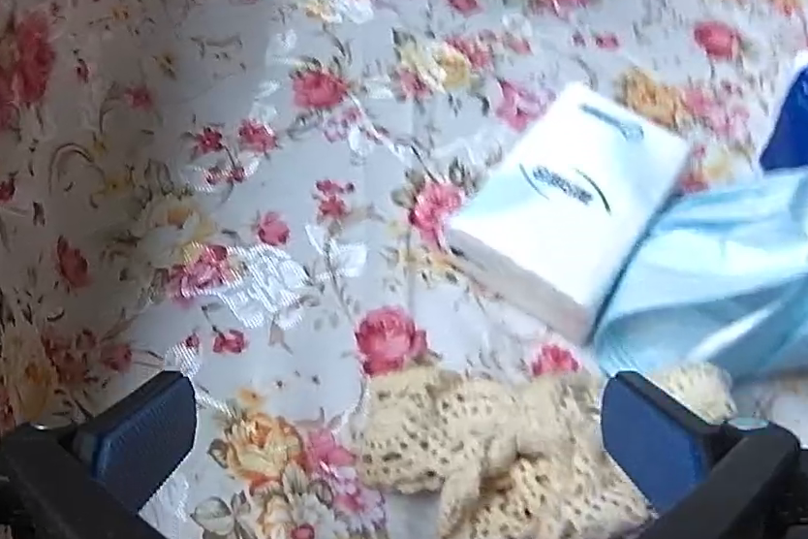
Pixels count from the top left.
If the white tissue packet located at column 565, row 201 and the blue face mask traded places, would the white tissue packet located at column 565, row 201 end up to the left or right of the blue face mask?
right
An arm moving in from the image's left side grabs the first object it reaches horizontally. Which is it, the blue face mask or the white tissue packet located at column 565, row 201?
the white tissue packet
